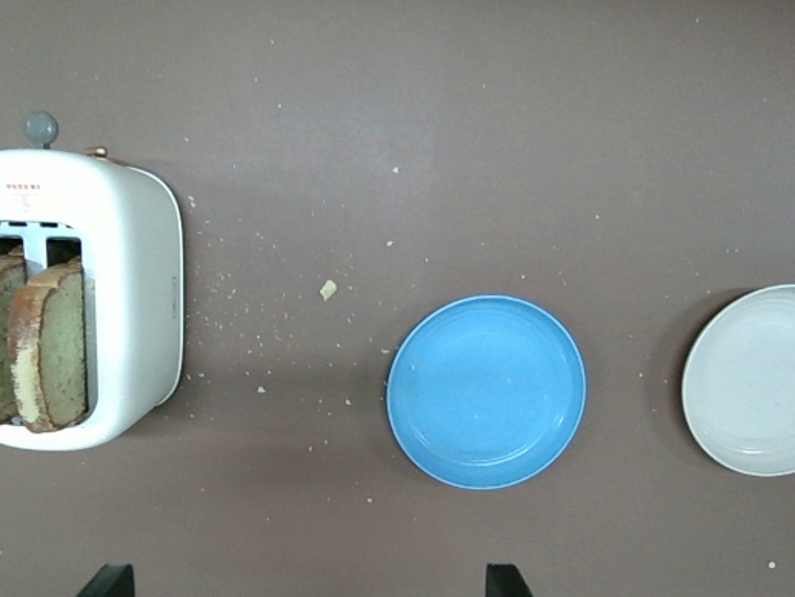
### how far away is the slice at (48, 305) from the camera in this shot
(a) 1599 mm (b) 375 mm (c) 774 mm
(b) 375 mm

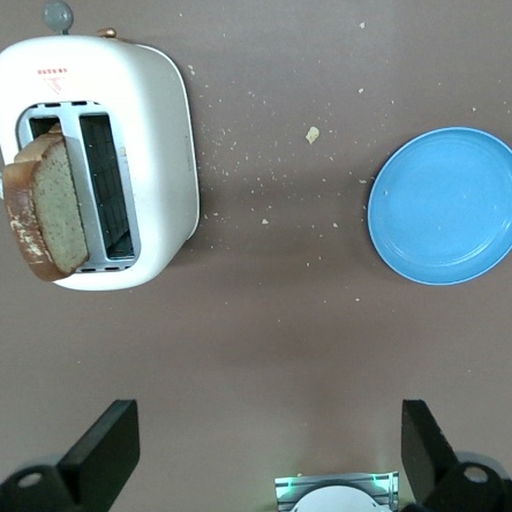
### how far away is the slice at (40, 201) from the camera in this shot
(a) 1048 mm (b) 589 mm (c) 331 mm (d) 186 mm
(c) 331 mm

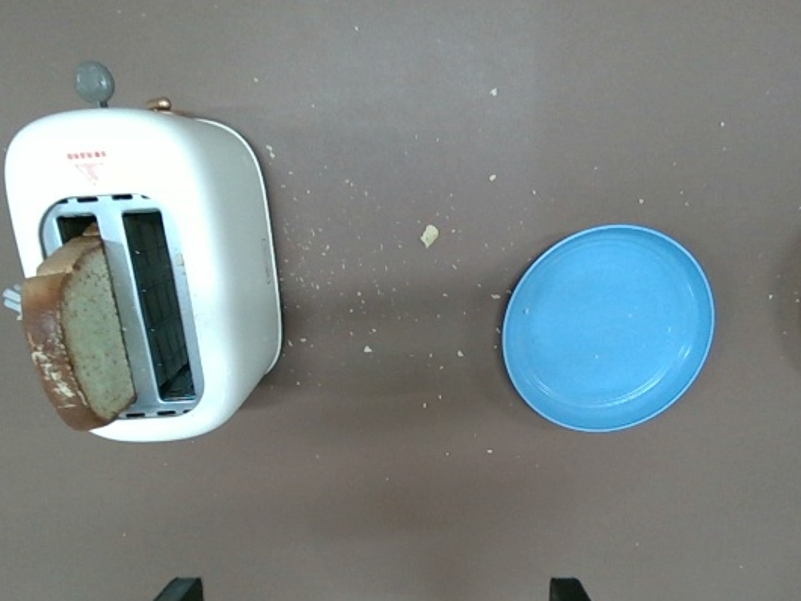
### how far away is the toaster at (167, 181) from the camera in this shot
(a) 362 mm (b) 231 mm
(a) 362 mm

